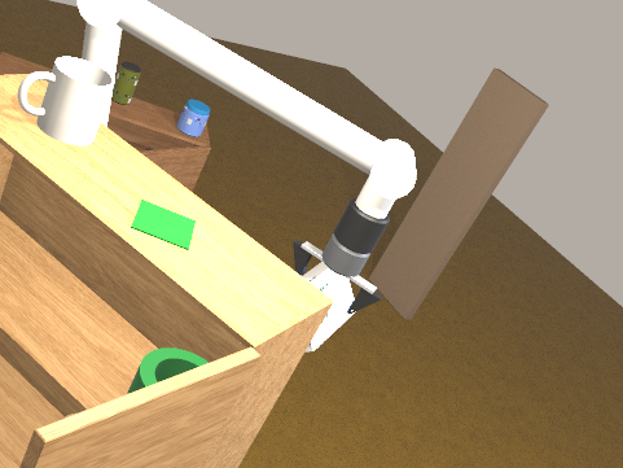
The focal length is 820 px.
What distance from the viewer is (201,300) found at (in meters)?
0.820

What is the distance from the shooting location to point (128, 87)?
2545mm

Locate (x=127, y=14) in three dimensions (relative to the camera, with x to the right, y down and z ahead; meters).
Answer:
(-0.247, -0.293, 1.086)

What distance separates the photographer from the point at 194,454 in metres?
0.821

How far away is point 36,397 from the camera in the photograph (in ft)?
3.975

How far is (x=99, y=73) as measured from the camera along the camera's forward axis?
996 millimetres

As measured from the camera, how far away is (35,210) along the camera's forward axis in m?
1.146

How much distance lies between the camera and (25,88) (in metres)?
0.927

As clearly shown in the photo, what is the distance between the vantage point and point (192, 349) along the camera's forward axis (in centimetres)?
105.3

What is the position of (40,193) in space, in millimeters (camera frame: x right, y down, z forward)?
(-384, -57, 1134)

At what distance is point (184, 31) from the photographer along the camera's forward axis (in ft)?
3.607
